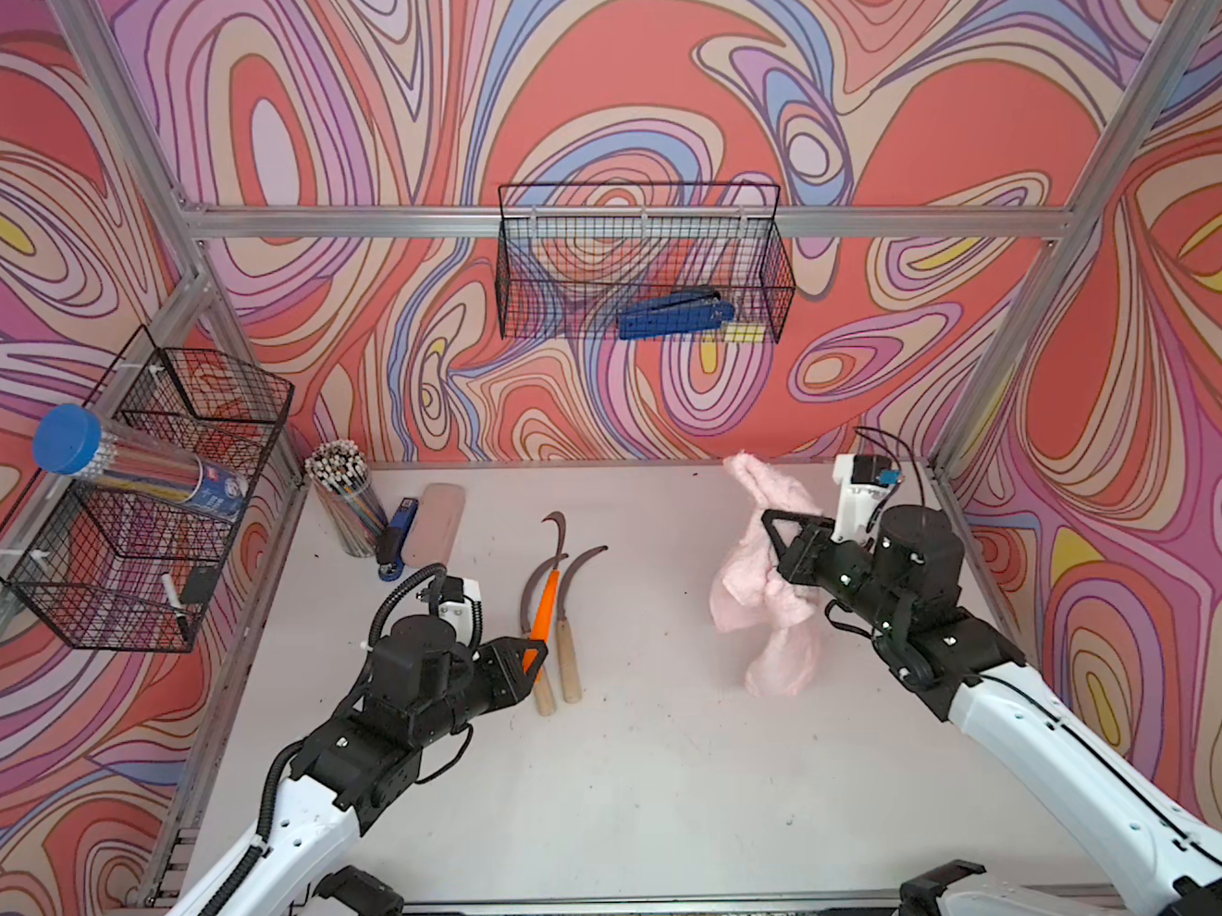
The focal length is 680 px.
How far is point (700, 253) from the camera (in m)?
0.988
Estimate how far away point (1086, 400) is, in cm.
88.9
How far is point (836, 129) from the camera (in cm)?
85.1
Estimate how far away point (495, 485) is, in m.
1.242
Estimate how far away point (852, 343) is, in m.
1.085
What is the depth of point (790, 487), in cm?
75.6
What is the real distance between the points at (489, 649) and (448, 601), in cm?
6.7
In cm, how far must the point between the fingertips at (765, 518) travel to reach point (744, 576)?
7.8
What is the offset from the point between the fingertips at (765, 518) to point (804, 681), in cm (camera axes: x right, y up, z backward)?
5.4, -19.2, -3.1
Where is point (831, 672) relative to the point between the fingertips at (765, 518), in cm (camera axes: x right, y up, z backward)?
9.6, -18.7, -5.8
